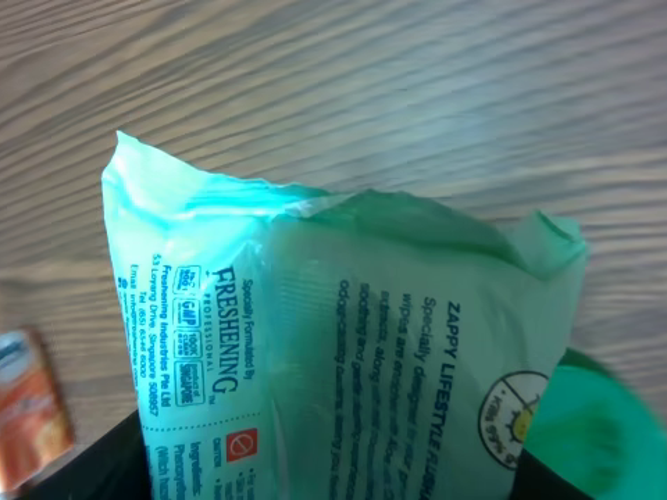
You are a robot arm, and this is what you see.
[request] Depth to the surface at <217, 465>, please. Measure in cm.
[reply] ~6.6 centimeters
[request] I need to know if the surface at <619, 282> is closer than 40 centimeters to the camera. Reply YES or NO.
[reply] YES
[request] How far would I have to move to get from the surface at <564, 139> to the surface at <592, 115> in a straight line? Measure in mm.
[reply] ~15 millimeters
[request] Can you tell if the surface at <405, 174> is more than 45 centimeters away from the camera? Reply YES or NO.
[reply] NO
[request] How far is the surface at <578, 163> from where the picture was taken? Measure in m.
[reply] ~0.205 meters
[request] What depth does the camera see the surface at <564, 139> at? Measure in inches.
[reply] ~8.1 inches
